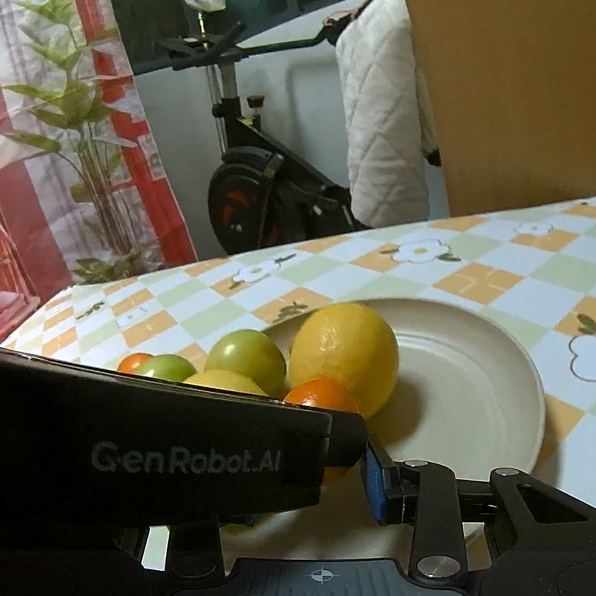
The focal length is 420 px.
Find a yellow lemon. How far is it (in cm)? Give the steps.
Location: (343, 343)
Opposite edges: (297, 332), (397, 375)
Span in the image = √((397 − 297)² + (375 − 332)²) = 109 px
Actual span ≈ 5.3 cm
Depth = focal length × actual span / span in the image = 420 × 5.3 / 109 = 20.4 cm
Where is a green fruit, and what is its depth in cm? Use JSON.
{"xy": [247, 353], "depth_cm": 22.4}
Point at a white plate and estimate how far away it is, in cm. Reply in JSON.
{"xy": [468, 409], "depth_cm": 19.6}
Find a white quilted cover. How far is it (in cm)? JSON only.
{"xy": [390, 127], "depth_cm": 67.8}
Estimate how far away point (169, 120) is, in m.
1.35
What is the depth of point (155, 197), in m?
1.09
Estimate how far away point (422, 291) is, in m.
0.32
